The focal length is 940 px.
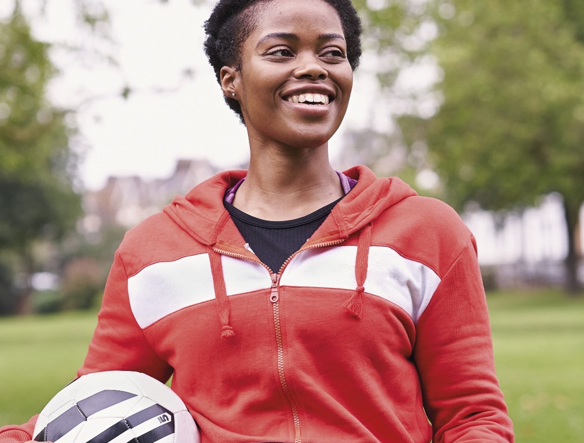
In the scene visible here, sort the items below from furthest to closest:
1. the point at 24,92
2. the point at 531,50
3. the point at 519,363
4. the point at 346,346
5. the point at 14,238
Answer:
the point at 14,238 > the point at 531,50 > the point at 519,363 > the point at 24,92 > the point at 346,346

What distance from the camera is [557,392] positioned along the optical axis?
44.1 ft

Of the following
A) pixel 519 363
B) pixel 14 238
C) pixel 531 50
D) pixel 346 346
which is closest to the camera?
pixel 346 346

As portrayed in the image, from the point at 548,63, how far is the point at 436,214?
20370mm

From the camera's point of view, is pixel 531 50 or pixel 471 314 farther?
pixel 531 50

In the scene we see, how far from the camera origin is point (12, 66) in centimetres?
1302

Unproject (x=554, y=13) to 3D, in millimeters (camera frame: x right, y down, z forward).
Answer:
(5825, -4630, 21032)

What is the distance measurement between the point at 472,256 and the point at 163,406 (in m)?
0.85

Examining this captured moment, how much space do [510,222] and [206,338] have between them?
58.4 m

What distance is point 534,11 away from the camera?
20808 mm

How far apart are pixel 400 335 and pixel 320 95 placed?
2.09 ft

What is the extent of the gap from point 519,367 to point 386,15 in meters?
8.32

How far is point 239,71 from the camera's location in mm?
2544

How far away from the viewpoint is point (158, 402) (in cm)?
234

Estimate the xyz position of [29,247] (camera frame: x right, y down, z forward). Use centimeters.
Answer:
(-1344, 135, 4780)

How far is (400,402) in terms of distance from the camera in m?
2.30

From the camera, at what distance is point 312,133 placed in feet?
7.92

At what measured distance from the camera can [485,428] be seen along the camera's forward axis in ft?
7.39

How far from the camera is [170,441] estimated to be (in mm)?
2292

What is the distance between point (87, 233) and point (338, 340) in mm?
56252

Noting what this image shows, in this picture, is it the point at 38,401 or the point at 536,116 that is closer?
the point at 38,401

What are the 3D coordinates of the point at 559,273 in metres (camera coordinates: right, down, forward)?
(13.30, 2.60, 47.69)

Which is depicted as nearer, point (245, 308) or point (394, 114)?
point (245, 308)
